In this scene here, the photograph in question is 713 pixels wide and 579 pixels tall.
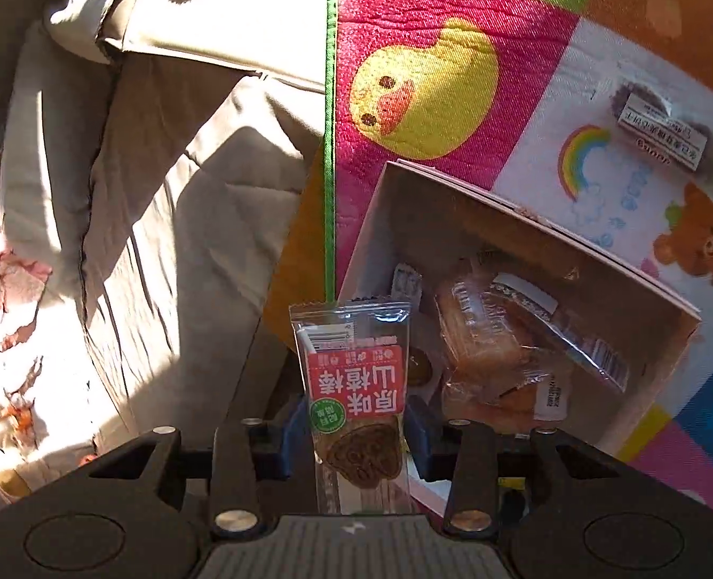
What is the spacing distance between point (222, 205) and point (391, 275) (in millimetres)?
421

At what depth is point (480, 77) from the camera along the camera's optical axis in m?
0.25

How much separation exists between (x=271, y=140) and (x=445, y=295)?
1.499ft

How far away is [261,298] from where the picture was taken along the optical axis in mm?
816

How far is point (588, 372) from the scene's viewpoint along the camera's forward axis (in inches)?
8.32

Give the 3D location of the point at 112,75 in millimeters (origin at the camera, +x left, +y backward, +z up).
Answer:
(626, -778, 566)

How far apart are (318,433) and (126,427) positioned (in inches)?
49.73

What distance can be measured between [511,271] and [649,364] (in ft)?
0.35

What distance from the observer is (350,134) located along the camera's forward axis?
0.32m

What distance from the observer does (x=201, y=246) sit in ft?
2.12

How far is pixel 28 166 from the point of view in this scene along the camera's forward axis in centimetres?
74.3

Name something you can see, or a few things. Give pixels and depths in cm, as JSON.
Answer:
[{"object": "colourful play mat", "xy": [429, 83], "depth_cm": 27.0}, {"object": "small dark wrapped snack", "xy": [669, 126], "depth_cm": 17.0}, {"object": "grey sofa", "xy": [135, 163], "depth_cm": 71.2}]

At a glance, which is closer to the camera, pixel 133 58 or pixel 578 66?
pixel 578 66

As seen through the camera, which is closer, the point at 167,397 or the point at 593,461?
the point at 593,461

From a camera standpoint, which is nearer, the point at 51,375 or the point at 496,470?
the point at 496,470

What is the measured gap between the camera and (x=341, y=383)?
5.15 inches

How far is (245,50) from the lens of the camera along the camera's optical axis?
1.557 feet

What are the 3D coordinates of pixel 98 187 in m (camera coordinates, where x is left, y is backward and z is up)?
(0.675, -0.862, 0.277)
